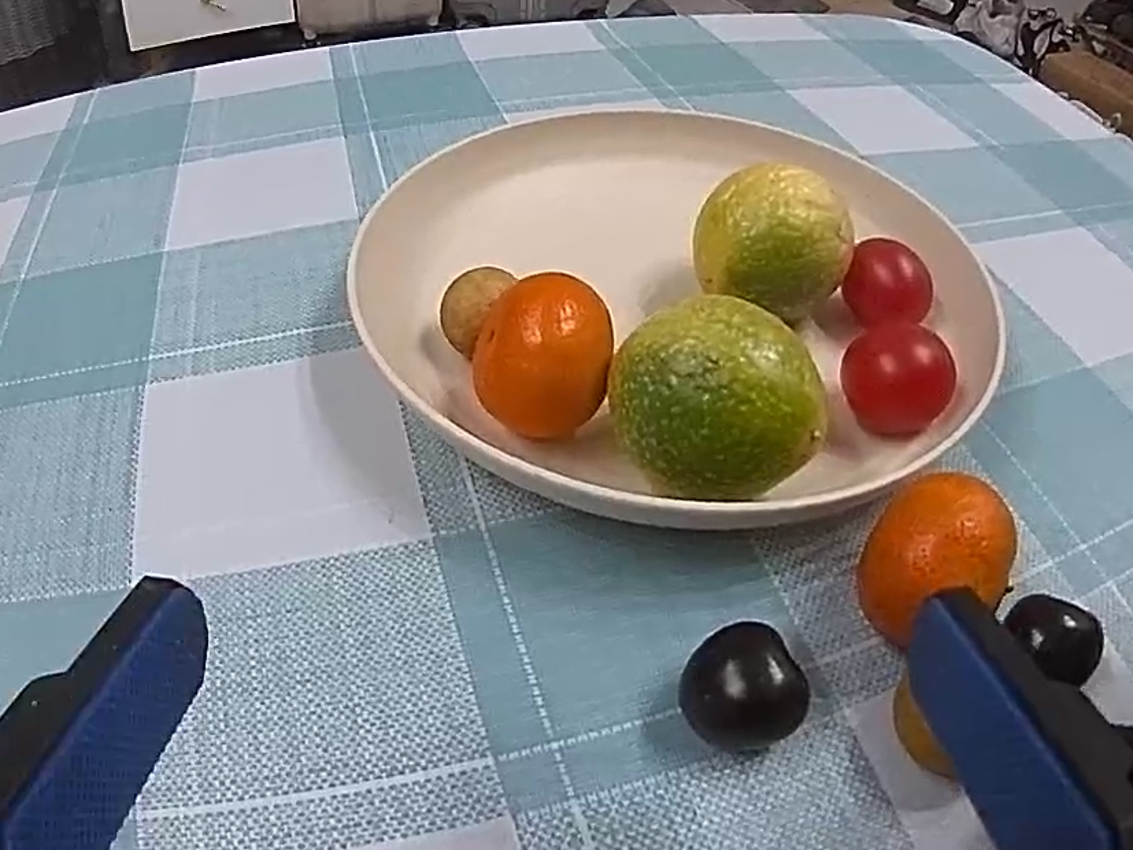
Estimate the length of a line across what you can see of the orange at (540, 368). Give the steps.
True size ≈ 4.1 cm
Opposite edges: (527, 437), (558, 273)
Size in the image = √((558 - 527)² + (437 - 273)²) = 167 px
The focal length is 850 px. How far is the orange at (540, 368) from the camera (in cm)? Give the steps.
Distance from the camera = focal length · true size / size in the image = 850 · 4.1 / 167 = 20.9 cm
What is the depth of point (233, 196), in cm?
32.8
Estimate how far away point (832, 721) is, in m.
0.16
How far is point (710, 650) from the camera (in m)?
0.16
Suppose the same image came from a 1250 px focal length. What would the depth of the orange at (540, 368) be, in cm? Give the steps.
Distance from the camera = focal length · true size / size in the image = 1250 · 4.1 / 167 = 30.7 cm
